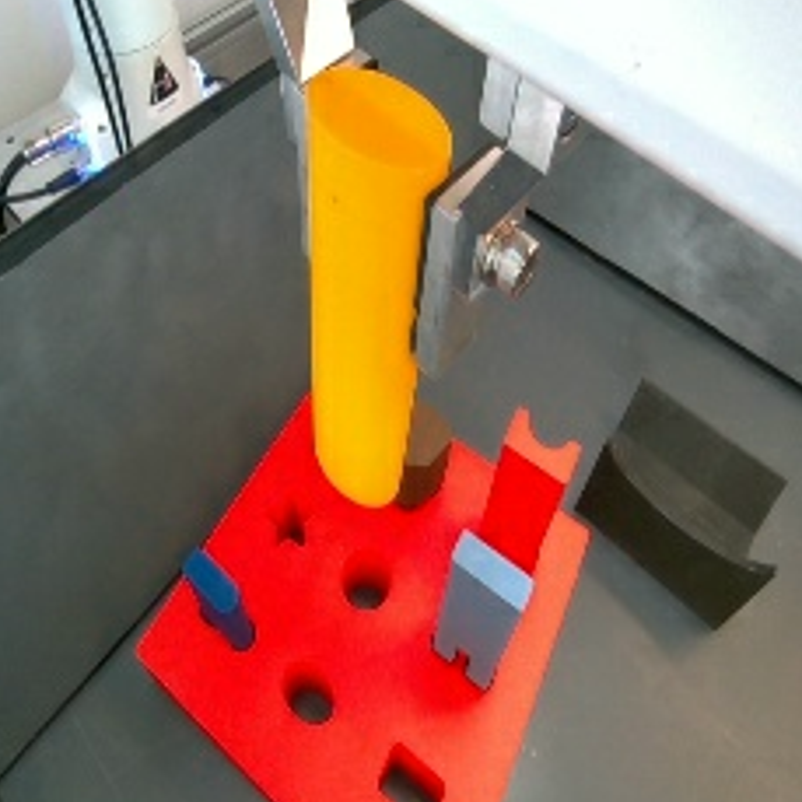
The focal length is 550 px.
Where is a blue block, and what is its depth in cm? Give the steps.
Location: (488, 597)
Opposite edges: (447, 598), (514, 628)
Apparent span = sqrt((514 - 447)^2 + (628 - 598)^2) = 73 px
Actual span: about 3.8 cm
Depth = focal length * actual span / apparent span = 550 * 3.8 / 73 = 28.6 cm
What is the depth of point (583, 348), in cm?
54.1
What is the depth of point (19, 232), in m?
0.391
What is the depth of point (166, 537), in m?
0.427
